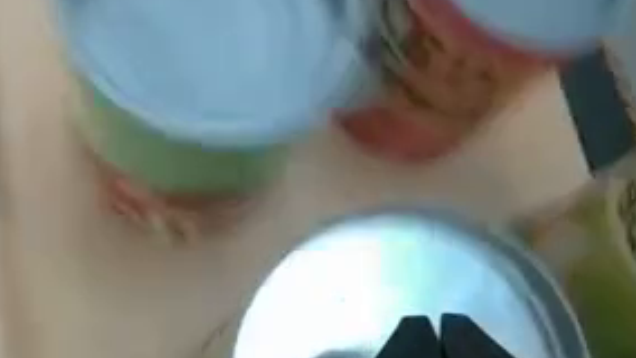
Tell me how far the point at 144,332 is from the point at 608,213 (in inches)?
4.98

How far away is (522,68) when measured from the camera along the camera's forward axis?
7.16 inches

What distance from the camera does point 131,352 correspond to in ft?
0.656

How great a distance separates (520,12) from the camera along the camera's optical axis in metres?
0.176

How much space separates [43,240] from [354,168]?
0.314ft

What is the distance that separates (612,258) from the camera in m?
0.157

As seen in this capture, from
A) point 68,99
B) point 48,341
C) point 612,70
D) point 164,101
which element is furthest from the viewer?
point 612,70

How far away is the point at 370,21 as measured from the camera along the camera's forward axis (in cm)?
20.1

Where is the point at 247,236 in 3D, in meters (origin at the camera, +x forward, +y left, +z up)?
(0.219, 0.021, -0.017)

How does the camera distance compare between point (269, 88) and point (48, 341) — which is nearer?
point (269, 88)

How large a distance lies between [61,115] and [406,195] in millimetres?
108

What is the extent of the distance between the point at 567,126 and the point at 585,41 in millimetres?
92

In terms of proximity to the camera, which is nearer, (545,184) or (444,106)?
(444,106)

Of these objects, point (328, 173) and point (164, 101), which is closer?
point (164, 101)

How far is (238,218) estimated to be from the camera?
0.211 metres

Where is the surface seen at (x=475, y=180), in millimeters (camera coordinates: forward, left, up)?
(245, -54, -1)

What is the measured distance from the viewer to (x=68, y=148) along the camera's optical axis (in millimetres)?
214

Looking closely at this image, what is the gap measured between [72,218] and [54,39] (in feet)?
0.183

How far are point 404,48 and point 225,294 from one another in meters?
0.086

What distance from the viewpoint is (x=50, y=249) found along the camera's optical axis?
0.203 meters

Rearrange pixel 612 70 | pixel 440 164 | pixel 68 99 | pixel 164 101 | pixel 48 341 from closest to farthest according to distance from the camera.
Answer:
1. pixel 164 101
2. pixel 48 341
3. pixel 68 99
4. pixel 440 164
5. pixel 612 70

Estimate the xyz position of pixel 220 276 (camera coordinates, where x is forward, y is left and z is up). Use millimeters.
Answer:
(213, 28, -29)

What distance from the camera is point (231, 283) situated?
213mm
